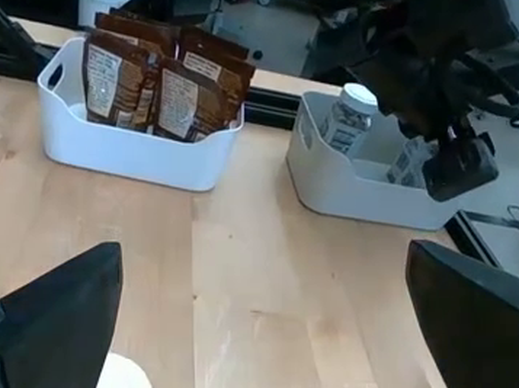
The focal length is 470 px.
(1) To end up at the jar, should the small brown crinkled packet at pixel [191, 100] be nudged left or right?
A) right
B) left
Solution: A) right
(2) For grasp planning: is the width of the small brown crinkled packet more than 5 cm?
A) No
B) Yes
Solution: B) Yes
